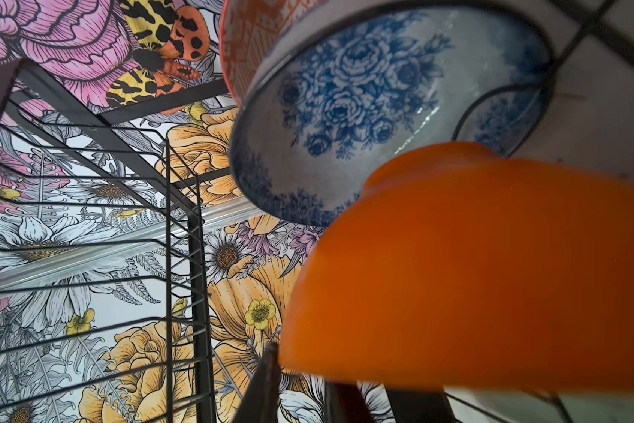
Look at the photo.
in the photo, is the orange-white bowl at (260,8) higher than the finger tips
yes
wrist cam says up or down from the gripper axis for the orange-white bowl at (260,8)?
up
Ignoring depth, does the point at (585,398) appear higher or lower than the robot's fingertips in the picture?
lower
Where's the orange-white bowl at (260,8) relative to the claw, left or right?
left
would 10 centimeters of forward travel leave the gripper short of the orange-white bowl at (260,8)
no
